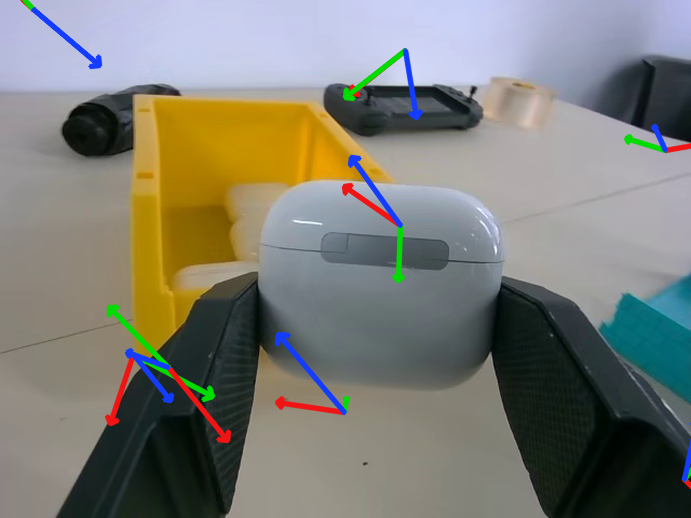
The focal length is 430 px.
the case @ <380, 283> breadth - 4.9 cm
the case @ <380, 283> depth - 8.5 cm
